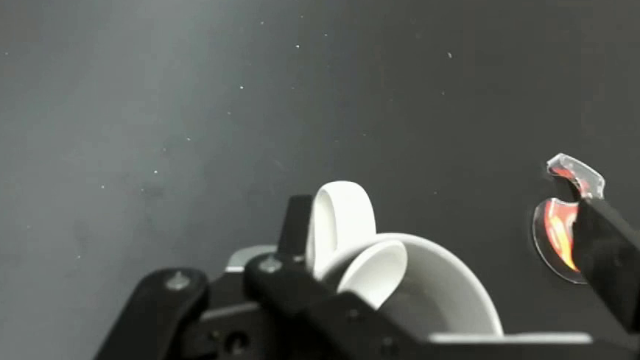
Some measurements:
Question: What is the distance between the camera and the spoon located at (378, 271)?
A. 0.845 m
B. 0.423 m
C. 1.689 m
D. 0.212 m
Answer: D. 0.212 m

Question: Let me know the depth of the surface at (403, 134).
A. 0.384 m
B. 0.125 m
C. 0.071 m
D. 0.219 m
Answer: A. 0.384 m

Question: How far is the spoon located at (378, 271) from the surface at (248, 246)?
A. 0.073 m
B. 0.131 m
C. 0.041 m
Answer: B. 0.131 m

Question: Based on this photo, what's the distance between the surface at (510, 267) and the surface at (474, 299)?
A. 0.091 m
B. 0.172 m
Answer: B. 0.172 m

